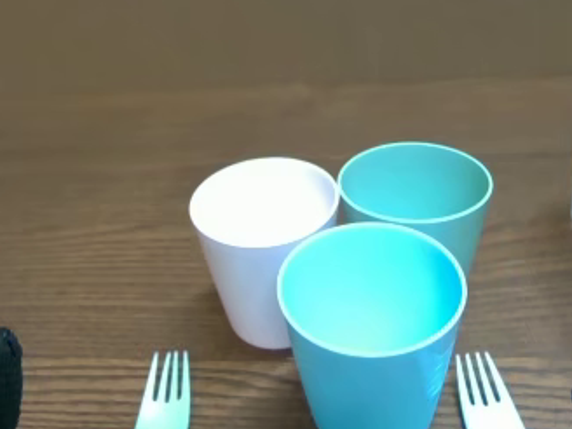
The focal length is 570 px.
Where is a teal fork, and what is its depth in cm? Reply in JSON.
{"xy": [164, 410], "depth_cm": 27.4}
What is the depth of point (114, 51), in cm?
61.8
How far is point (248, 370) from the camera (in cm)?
29.7
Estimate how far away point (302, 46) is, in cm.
60.1
